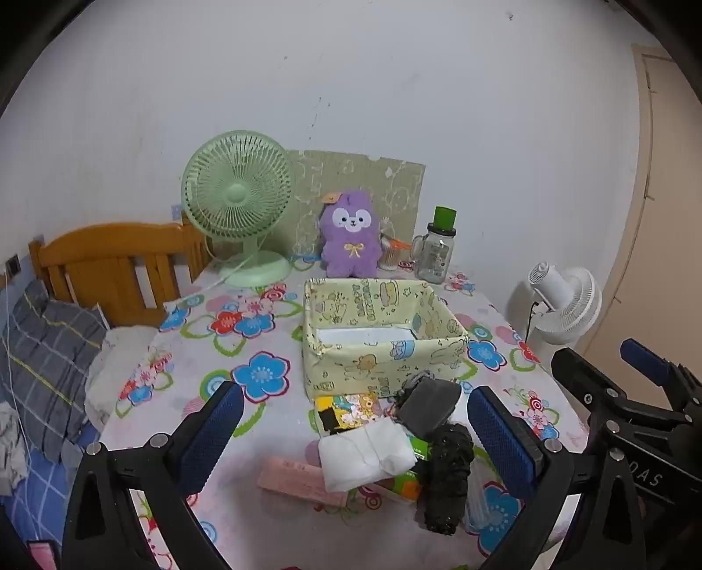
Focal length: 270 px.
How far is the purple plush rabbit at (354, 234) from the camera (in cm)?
63.8
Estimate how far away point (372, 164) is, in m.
0.618
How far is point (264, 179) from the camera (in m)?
0.415
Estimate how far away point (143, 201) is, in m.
0.550
